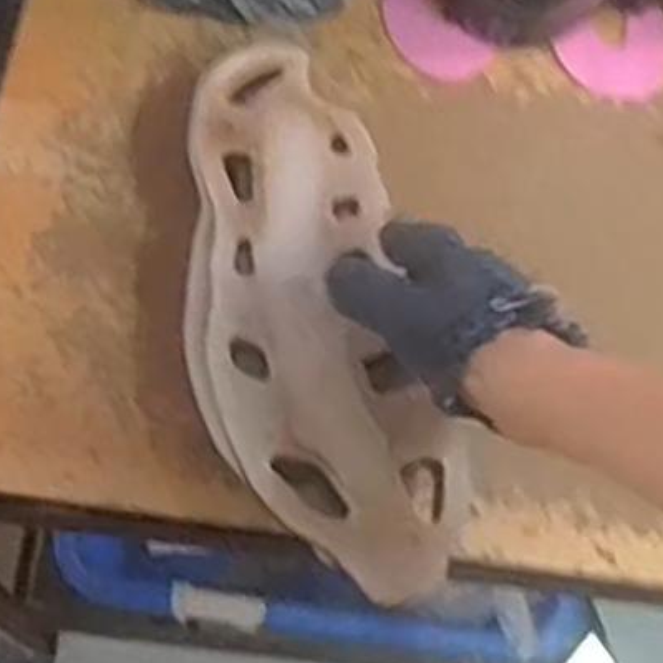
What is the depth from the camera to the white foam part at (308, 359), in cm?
61.5
